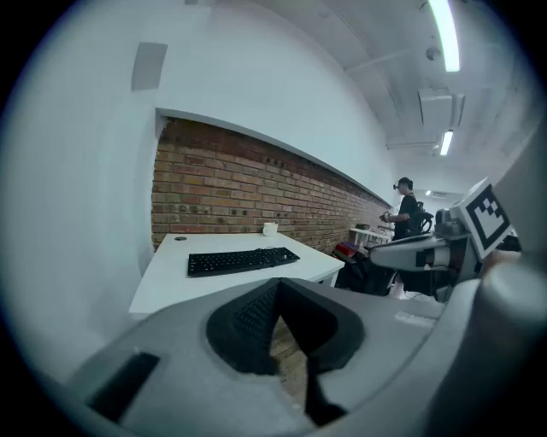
Point to the keyboard, then give the depth in centimeters. If something is missing from the image, reply "none".
Answer:
(241, 260), 46.6 centimetres
